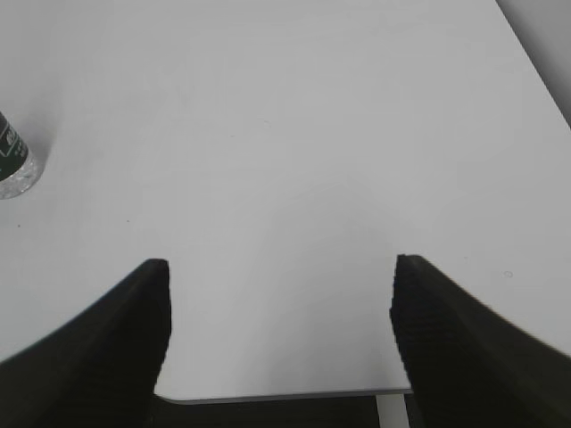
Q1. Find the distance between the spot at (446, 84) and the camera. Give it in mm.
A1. 501 millimetres

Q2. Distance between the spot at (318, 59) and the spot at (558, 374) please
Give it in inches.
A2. 20.0 inches

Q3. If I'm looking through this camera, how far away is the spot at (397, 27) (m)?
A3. 0.567 metres

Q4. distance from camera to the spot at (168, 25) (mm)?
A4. 586 millimetres

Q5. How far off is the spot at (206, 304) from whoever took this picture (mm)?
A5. 356 millimetres

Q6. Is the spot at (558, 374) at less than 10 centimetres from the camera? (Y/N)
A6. Y

